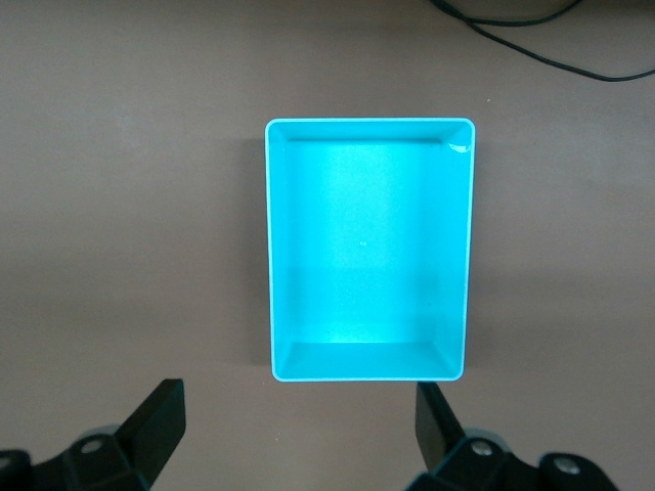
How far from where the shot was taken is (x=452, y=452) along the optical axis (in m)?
0.106

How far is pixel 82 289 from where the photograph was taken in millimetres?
575

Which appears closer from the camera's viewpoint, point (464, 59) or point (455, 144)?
point (455, 144)

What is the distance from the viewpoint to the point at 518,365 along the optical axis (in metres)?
0.587

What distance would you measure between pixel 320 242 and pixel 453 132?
0.225 metres

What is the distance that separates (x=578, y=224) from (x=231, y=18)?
0.552m

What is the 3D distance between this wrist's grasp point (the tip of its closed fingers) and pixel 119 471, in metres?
0.079

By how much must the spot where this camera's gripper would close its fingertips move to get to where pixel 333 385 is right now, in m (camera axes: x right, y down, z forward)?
(0.016, 0.148, 0.431)

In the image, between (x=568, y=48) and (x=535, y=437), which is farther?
(x=535, y=437)

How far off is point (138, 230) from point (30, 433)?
14.60 inches

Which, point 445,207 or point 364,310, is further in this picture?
point 364,310

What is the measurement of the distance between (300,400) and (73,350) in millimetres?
350

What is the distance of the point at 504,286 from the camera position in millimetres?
569

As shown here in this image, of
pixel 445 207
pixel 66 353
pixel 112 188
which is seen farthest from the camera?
pixel 66 353

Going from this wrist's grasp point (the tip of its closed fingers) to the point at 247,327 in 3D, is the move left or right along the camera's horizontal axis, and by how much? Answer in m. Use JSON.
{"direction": "left", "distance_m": 0.111}

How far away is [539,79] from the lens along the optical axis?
1.725ft

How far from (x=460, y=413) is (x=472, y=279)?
0.210 meters

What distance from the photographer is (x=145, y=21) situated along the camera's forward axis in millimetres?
518

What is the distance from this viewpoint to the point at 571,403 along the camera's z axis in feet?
1.954

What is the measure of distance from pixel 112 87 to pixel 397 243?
44.5 centimetres

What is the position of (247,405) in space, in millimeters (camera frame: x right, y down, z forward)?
(-126, 242, 601)

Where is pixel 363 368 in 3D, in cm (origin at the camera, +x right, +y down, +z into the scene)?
(4.3, 15.5, 50.5)

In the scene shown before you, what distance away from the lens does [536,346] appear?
58.3 centimetres

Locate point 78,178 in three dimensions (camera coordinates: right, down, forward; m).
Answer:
(-0.353, -0.096, 0.550)

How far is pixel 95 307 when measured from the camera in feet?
1.900

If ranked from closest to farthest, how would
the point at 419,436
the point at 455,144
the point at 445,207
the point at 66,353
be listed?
the point at 419,436 < the point at 455,144 < the point at 445,207 < the point at 66,353

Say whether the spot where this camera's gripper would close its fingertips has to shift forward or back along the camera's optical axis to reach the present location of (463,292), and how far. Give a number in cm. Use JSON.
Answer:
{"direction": "forward", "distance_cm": 29.6}
